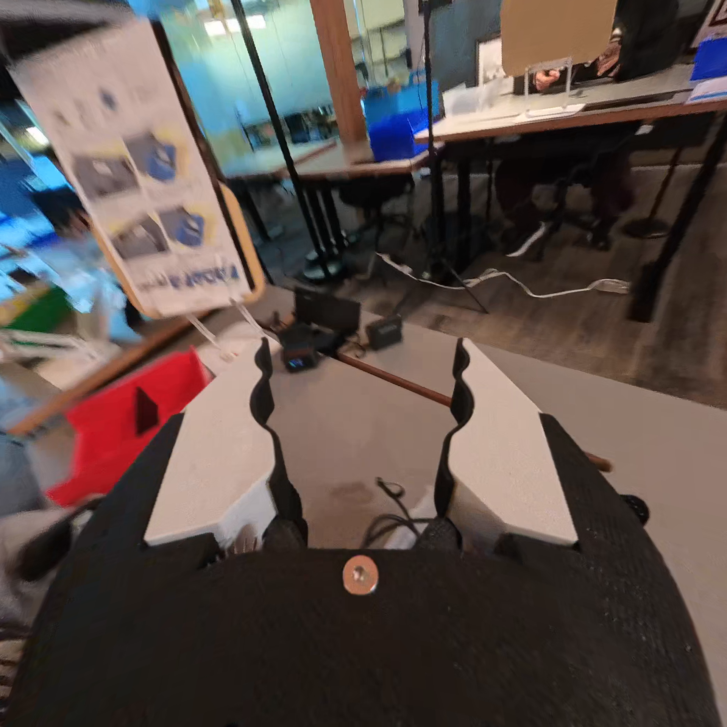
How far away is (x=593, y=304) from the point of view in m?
1.643

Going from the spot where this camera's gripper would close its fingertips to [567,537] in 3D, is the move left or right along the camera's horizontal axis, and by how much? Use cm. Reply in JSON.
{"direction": "right", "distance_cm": 4.0}

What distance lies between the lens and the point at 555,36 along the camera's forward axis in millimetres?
1026

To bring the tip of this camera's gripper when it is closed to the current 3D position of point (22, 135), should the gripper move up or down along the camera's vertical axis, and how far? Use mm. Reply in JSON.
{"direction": "up", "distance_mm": 2300}

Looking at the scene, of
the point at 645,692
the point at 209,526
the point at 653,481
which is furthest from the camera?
the point at 653,481

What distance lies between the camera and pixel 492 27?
2575mm

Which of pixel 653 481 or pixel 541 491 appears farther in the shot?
pixel 653 481

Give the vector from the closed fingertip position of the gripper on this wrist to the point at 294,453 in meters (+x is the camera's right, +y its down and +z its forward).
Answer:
(-0.125, 0.177, 0.401)

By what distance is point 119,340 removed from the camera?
91.3 centimetres

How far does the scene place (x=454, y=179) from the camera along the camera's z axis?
3.470m

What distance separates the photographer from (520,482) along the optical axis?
6.9 centimetres

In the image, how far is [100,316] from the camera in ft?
2.850

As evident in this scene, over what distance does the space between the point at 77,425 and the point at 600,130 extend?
189.5 centimetres

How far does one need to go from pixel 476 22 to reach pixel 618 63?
2135 millimetres

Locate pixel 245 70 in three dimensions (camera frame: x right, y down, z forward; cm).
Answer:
(-154.3, -383.9, 400.3)

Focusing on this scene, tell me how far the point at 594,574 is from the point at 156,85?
77.9cm

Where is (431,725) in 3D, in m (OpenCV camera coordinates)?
(0.008, 0.044, 0.037)

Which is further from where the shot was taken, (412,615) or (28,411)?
(28,411)

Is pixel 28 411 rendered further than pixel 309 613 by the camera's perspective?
Yes

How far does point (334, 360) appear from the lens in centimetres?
71.1

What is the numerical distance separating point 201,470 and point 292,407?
57.9 cm

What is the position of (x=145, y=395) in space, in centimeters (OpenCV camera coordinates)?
(-48.8, 7.2, 68.5)

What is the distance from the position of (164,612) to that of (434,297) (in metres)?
2.075

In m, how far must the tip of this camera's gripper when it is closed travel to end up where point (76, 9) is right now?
0.888

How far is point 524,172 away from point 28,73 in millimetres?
1818

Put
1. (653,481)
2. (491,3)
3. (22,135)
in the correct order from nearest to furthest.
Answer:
1. (653,481)
2. (491,3)
3. (22,135)

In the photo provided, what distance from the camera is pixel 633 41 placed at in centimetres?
129.9
